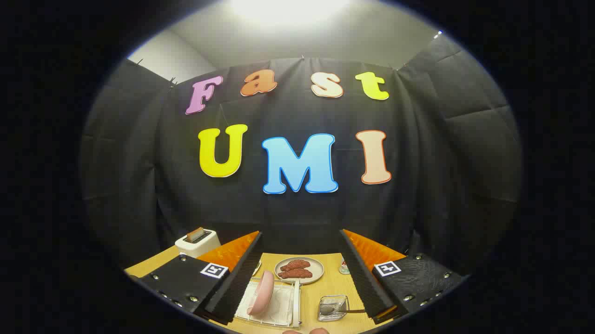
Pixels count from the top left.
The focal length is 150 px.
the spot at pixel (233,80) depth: 0.714 m
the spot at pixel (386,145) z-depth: 0.666 m
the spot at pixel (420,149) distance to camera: 0.645 m
